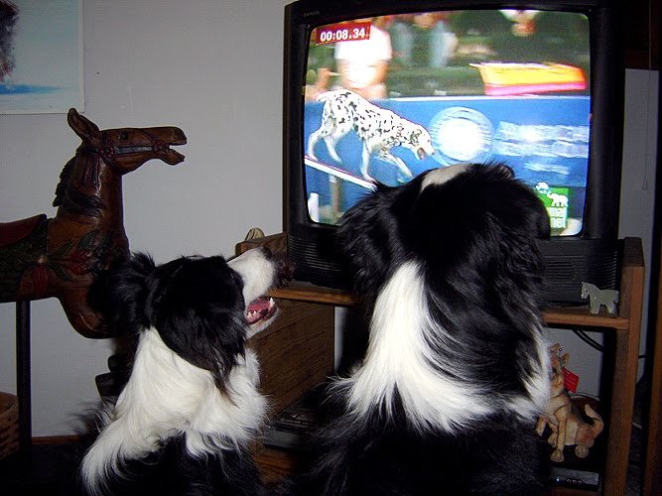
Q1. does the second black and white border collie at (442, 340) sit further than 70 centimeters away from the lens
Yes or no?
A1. yes

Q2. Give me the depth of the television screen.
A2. ~154 centimeters

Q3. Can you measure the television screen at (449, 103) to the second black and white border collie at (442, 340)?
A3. ~51 centimeters

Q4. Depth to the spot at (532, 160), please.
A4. ~151 centimeters

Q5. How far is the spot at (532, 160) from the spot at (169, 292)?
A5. ~61 centimeters

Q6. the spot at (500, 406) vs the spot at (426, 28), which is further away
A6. the spot at (426, 28)

